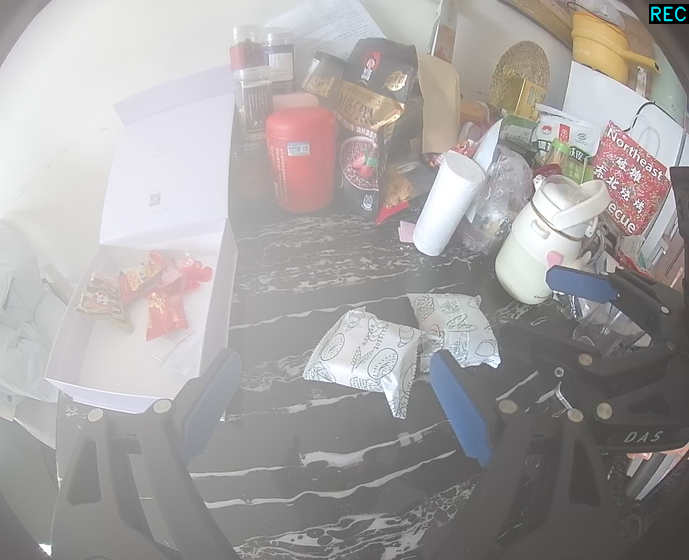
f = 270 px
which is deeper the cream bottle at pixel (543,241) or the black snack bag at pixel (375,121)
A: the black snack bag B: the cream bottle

A

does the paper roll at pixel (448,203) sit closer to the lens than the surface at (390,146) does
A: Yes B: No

A

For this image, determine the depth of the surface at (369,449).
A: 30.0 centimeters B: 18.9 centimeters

B

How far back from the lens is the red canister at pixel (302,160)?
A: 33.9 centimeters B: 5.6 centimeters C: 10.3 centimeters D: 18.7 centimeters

A

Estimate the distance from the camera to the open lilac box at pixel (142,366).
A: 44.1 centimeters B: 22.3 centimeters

B

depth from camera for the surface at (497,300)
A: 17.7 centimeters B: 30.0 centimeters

B

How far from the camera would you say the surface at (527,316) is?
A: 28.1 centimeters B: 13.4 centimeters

A

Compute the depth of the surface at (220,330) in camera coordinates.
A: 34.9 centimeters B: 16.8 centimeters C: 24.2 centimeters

C

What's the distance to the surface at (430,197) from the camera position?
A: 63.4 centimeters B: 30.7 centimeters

B

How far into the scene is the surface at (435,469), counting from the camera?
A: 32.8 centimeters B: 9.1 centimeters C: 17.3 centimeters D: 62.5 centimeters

C

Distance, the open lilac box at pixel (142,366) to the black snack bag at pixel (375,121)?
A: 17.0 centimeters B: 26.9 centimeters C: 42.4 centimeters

C

